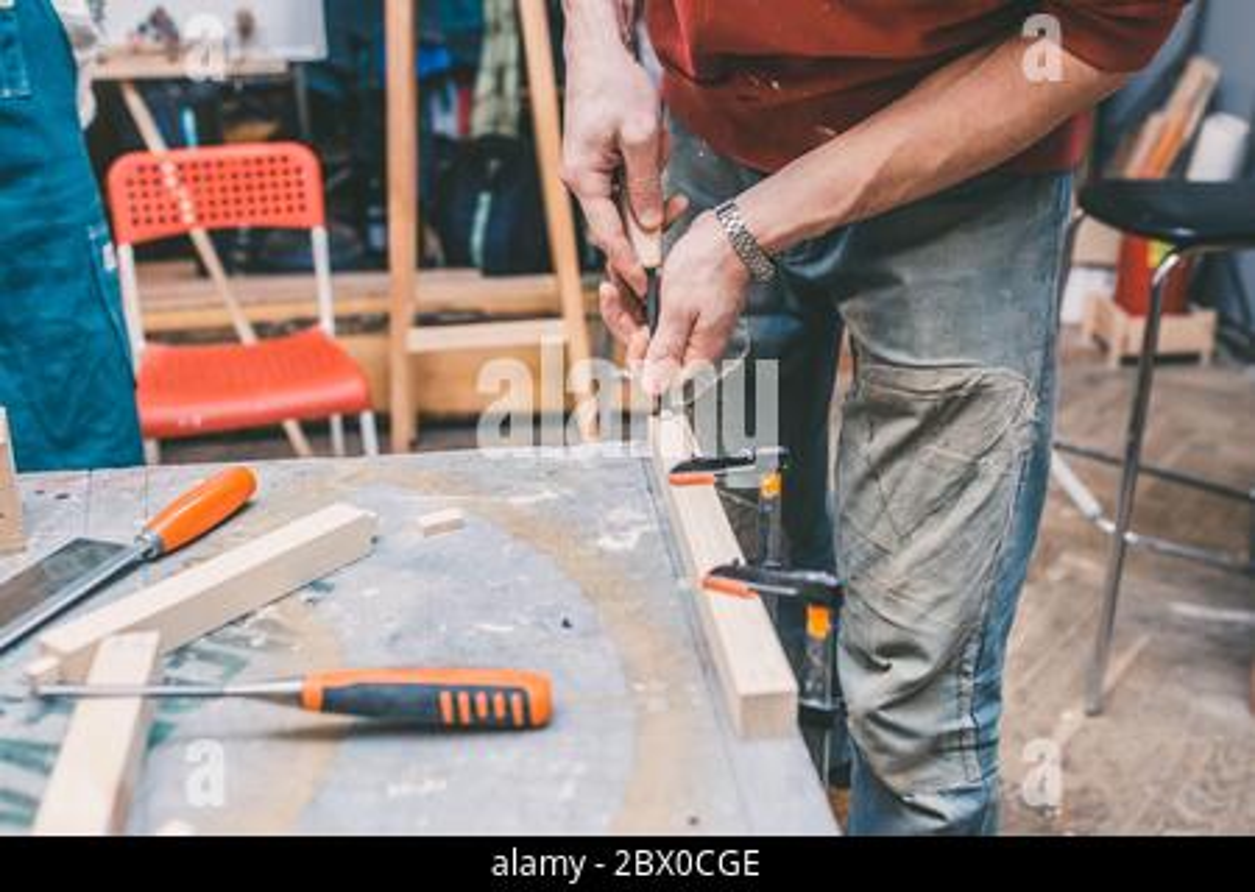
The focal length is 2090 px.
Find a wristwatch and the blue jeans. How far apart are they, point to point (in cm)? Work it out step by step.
Wristwatch: at (746, 243), depth ≈ 149.4 cm
Blue jeans: at (913, 466), depth ≈ 158.0 cm
Difference across the image ≈ 20.7 cm
Depth difference = 158.0 − 149.4 = 8.6 cm
Total distance = √(difference across the image² + depth difference²) = √(20.7² + 8.6²) = 22.4 cm
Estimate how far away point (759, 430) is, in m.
1.79
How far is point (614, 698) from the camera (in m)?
1.30
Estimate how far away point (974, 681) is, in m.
1.60
